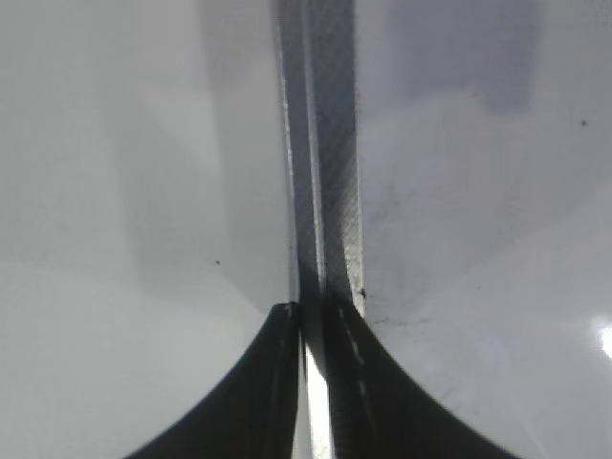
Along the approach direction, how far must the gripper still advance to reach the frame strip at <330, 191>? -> 0.007 meters
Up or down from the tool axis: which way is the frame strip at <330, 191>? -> up
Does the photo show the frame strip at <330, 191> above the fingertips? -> yes
